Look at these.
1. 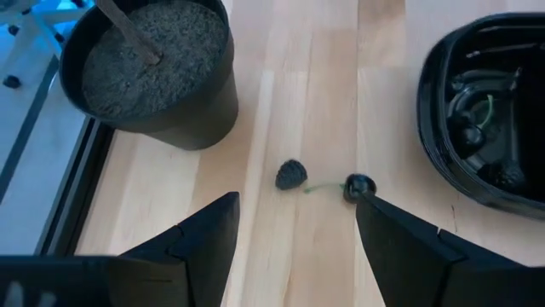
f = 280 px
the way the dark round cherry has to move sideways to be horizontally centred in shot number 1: left.
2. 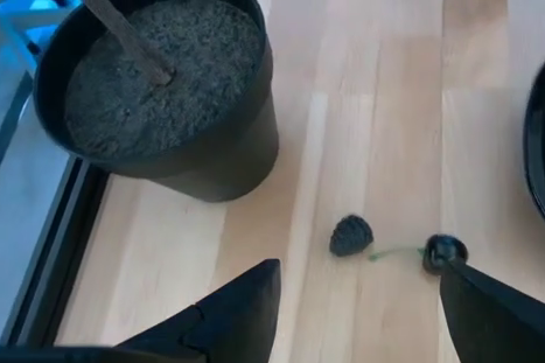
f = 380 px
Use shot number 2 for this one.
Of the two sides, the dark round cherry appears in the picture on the right.
